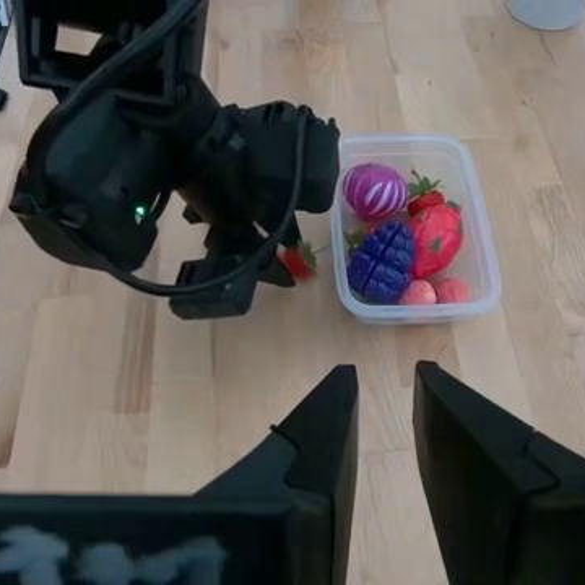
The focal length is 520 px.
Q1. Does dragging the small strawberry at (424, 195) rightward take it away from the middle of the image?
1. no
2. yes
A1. 2.

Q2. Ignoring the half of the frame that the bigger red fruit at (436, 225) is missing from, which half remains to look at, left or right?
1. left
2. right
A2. 2.

